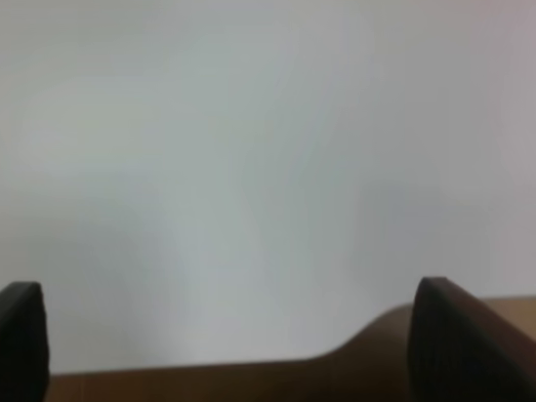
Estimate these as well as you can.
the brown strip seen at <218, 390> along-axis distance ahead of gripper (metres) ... 0.143
